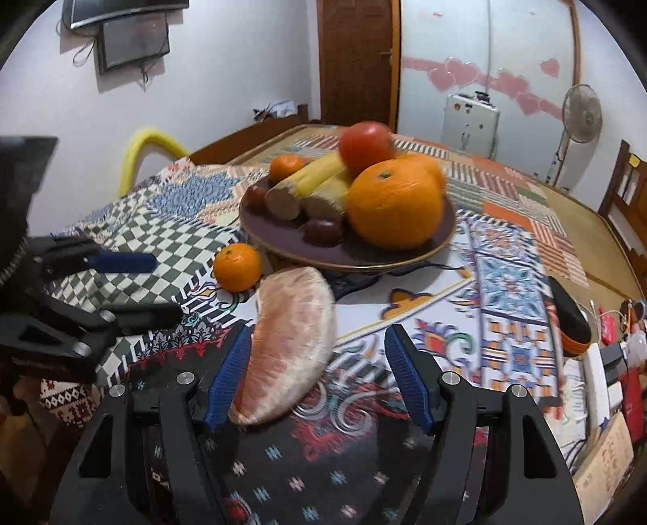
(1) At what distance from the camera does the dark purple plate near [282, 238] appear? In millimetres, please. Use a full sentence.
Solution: The dark purple plate near [282, 238] has a depth from the camera of 188 millimetres.
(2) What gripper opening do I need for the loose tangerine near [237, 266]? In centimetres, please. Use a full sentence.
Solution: From the image, the width of the loose tangerine near [237, 266] is estimated at 3 centimetres.
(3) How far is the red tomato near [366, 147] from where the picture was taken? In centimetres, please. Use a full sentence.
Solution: From the viewpoint of this photo, the red tomato near [366, 147] is 17 centimetres away.
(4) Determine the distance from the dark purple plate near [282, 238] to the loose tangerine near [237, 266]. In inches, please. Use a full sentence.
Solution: The distance of the dark purple plate near [282, 238] from the loose tangerine near [237, 266] is about 2 inches.
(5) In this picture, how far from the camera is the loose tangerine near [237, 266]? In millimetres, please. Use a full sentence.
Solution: The loose tangerine near [237, 266] is at a depth of 155 millimetres.
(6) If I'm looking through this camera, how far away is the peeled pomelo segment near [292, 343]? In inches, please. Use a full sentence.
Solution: Relative to the camera, the peeled pomelo segment near [292, 343] sits at a depth of 5 inches.
